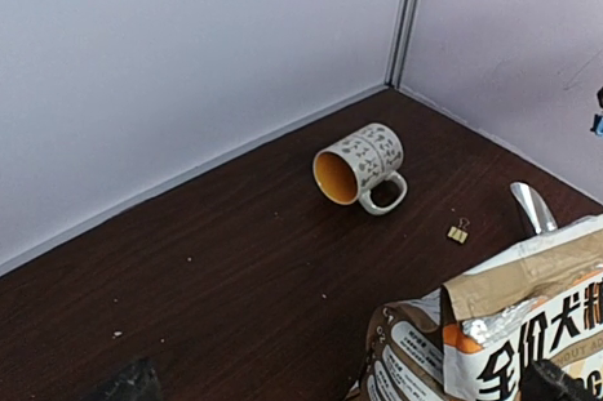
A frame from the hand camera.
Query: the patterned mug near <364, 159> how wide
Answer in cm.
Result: 12.9 centimetres
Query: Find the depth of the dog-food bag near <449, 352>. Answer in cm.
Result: 23.4 centimetres
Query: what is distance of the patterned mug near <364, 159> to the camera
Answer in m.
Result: 0.611 metres
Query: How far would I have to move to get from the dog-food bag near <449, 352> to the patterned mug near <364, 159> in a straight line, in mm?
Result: 396 millimetres
